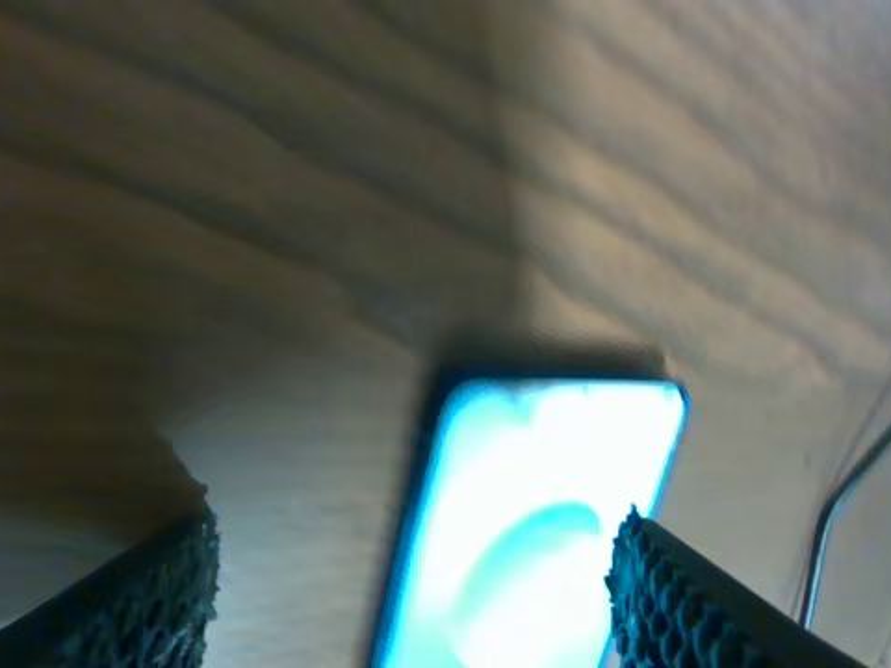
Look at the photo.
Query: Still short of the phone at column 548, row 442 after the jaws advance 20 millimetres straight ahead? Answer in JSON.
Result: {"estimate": true}
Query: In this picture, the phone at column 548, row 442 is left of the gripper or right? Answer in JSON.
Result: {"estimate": "right"}
